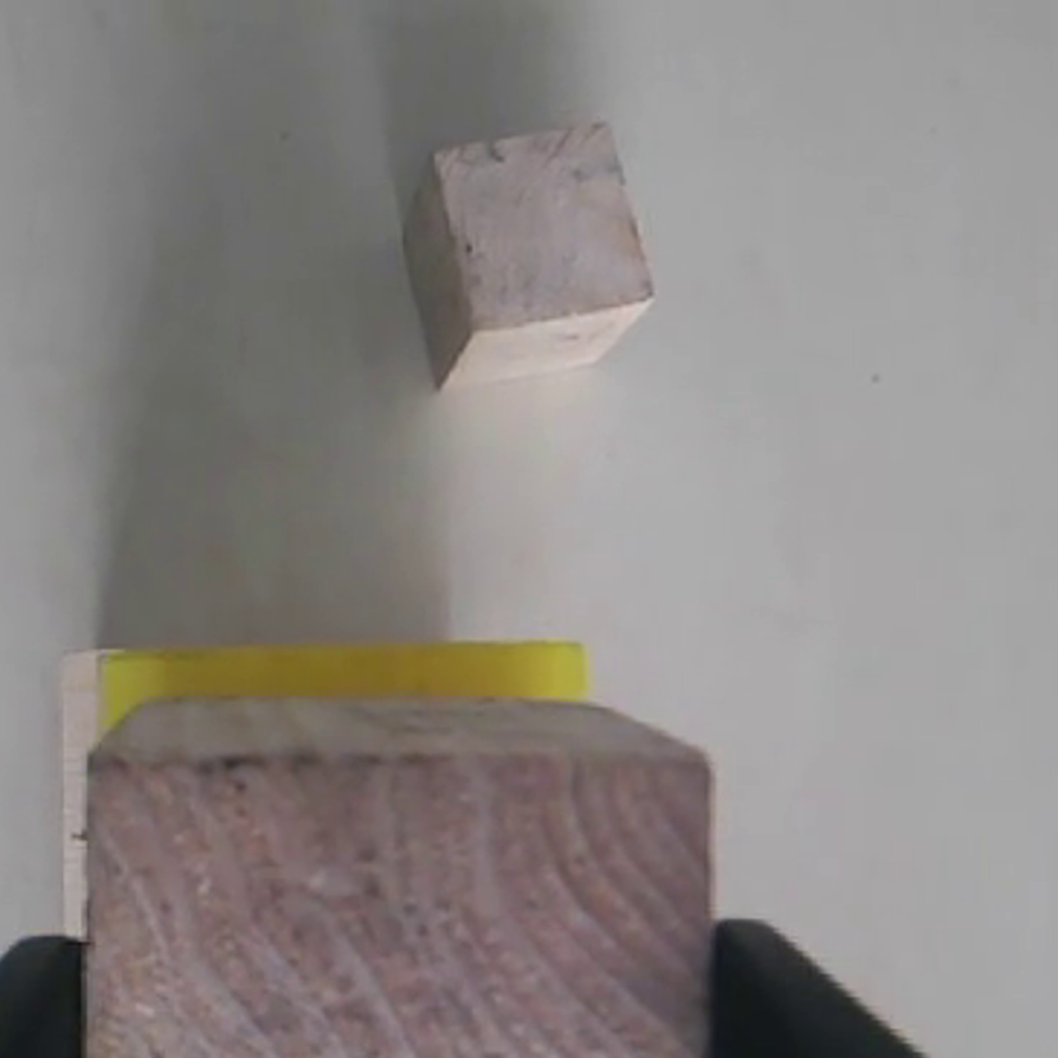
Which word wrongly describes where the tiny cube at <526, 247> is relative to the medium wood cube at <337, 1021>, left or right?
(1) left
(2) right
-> (1)
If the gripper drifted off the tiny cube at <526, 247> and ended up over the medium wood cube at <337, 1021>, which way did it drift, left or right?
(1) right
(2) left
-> (2)
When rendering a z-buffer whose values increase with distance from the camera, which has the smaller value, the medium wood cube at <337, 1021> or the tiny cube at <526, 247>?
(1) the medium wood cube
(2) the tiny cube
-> (1)
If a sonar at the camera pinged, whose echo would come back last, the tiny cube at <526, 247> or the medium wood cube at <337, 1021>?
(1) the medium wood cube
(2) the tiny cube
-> (2)
